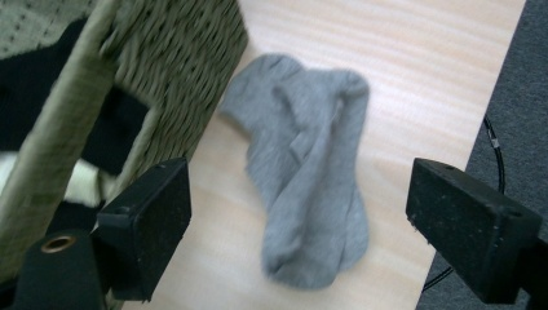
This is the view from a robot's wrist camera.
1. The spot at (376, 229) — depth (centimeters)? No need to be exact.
About 19 cm.
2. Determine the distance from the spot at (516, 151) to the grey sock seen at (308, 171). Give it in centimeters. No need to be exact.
About 92 cm.
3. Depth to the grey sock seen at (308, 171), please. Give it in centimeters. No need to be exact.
About 18 cm.
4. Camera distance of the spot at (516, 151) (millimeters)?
About 797 mm.
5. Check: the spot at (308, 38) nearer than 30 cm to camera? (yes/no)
Yes.
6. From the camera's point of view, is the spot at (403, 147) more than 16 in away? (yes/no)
No.
